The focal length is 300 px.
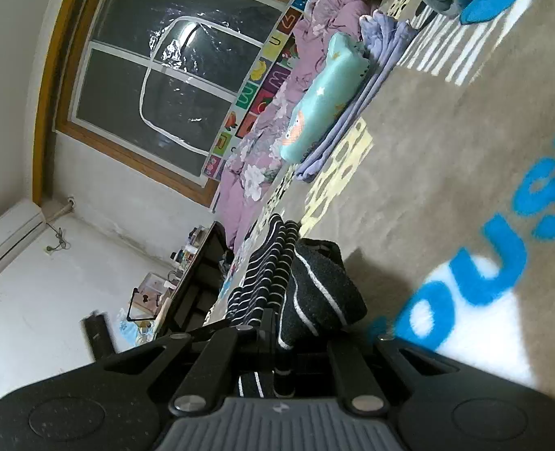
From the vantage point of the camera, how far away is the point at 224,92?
5.661 feet

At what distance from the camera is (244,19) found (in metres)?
1.476

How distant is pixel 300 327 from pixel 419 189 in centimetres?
10.2

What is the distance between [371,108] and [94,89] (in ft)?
7.546

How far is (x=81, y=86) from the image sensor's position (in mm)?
1808

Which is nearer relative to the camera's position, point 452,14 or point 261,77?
point 452,14

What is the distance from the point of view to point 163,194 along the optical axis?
84.86 inches

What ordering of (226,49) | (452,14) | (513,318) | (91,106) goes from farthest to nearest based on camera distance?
(91,106)
(226,49)
(452,14)
(513,318)

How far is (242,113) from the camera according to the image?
174.6 cm

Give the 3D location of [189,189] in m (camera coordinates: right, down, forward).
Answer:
(-0.632, -0.264, 2.117)

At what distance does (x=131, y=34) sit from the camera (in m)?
1.579

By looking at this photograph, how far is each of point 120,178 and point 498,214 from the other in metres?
2.463

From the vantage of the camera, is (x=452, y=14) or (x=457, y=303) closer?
(x=457, y=303)

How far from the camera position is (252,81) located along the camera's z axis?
1.631 meters

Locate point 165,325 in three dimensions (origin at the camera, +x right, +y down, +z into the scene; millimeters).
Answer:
(-601, 527, 1470)

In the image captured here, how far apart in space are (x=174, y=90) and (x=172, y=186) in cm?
69.5

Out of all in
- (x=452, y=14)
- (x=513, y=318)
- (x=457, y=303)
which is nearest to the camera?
(x=513, y=318)

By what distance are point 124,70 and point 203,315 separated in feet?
6.429

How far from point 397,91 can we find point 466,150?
0.574ft

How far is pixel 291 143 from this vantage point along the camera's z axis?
43.5 cm

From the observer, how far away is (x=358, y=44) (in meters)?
0.359

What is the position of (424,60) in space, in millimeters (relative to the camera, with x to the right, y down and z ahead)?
(132, -152, 221)
